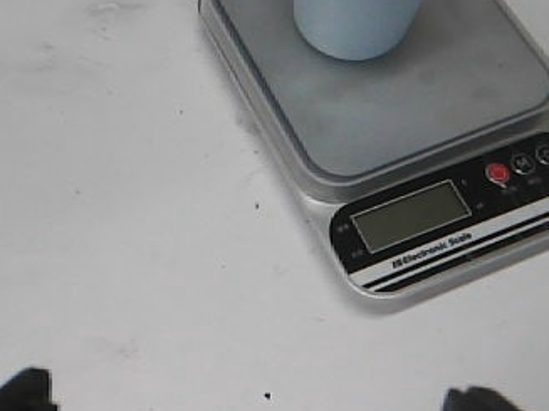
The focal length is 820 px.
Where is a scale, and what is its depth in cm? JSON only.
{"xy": [437, 163], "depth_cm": 39.1}
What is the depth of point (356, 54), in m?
0.393
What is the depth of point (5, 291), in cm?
37.4
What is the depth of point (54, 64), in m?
0.437
